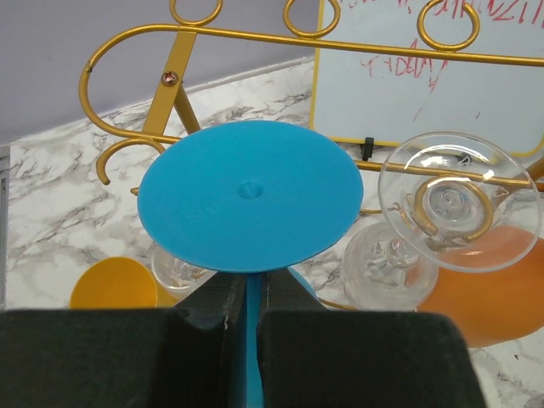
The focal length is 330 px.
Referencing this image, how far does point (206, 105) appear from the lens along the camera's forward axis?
60.5 centimetres

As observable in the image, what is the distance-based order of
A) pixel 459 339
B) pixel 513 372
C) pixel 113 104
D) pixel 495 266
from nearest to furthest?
1. pixel 459 339
2. pixel 495 266
3. pixel 513 372
4. pixel 113 104

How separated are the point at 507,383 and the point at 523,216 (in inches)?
15.11

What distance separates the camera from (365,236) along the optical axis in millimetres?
247

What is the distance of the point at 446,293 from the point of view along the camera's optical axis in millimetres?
236

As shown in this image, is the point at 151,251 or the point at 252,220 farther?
the point at 151,251

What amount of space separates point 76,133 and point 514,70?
2.305 feet

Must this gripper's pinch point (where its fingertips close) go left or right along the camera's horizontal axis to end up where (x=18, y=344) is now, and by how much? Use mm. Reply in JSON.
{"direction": "left", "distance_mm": 18}

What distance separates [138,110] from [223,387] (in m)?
0.63

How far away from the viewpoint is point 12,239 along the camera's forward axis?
0.52m

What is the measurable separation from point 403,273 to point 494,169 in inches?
3.86

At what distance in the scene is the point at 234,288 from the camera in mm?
92

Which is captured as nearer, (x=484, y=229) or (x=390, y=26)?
(x=484, y=229)

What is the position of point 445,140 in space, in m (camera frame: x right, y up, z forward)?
(0.082, 0.032, 0.158)

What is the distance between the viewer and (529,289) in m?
0.20

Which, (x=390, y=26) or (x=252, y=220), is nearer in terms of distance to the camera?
(x=252, y=220)

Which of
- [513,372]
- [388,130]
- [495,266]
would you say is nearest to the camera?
[495,266]

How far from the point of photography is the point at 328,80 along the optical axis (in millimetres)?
493

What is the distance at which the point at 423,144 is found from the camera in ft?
0.52

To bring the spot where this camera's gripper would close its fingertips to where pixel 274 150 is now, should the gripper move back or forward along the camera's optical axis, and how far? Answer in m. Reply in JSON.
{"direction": "back", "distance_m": 0.030}

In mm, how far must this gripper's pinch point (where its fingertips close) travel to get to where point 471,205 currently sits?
98

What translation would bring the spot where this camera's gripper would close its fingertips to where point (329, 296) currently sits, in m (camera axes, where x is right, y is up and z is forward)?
(0.082, -0.103, 0.311)

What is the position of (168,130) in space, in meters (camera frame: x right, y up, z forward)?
(-0.187, 0.137, 0.586)

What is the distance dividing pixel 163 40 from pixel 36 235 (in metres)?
0.37

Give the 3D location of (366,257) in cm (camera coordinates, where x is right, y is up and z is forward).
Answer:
(6.6, -3.5, 24.1)

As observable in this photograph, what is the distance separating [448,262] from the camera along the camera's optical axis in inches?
5.35

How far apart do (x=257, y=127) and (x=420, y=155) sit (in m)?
0.08
